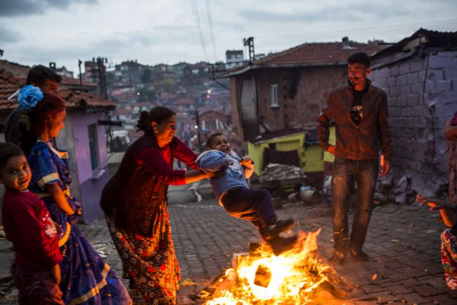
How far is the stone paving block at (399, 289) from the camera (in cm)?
357.6
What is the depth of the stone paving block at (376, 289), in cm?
365.4
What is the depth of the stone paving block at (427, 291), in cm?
346.5
